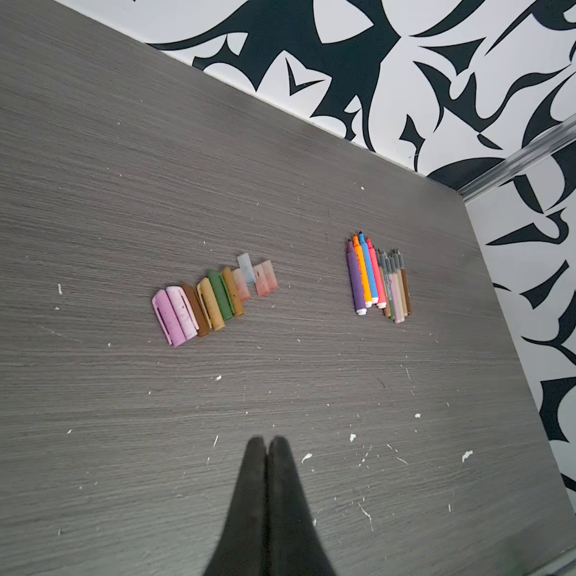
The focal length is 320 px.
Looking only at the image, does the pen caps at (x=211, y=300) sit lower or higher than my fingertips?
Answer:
higher
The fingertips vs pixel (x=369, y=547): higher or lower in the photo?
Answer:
higher
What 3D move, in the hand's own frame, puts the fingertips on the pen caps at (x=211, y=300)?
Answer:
5.7 centimeters to the left / 10.2 centimeters down / 25.8 centimeters forward
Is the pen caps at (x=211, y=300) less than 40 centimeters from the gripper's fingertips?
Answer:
yes
